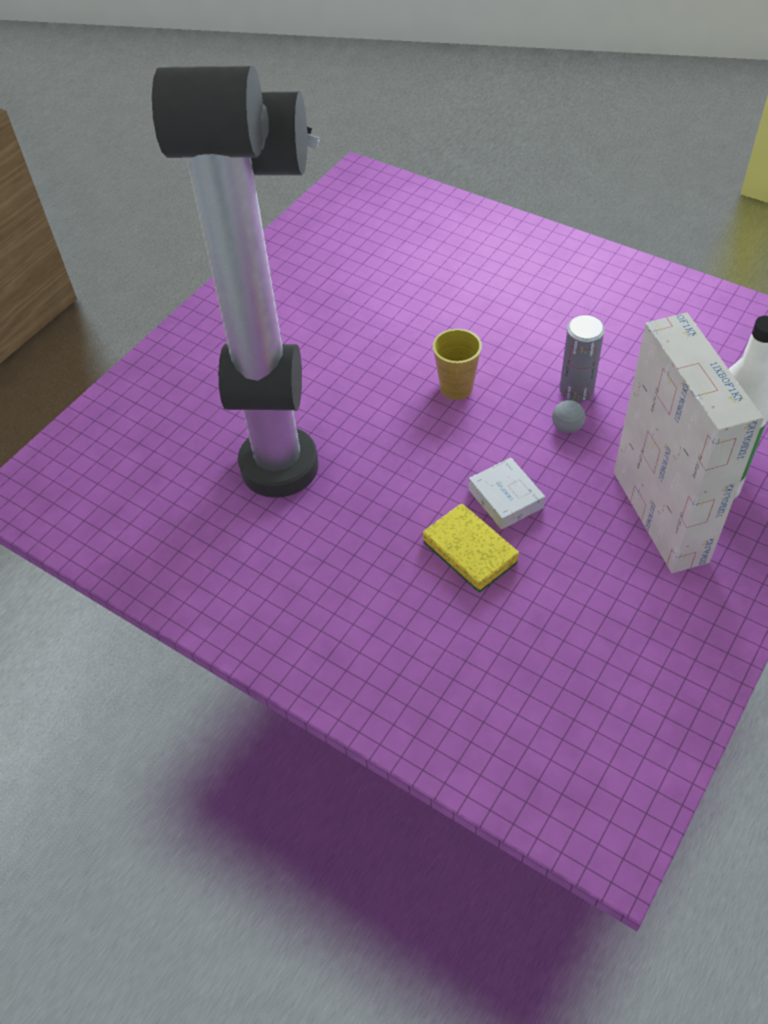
**How far does the camera sit from the cup at (457, 372) in metres? Tell me briefly.**
I'd say 1.49 metres.

**Is the separation between the ball at (568, 416) and the camera under 0.9 metres? True or false?**
false

**Estimate the distance that separates the box at (684, 441) and the point at (468, 361). Answer in metres. Tell me briefly.**
I'd say 0.39 metres.

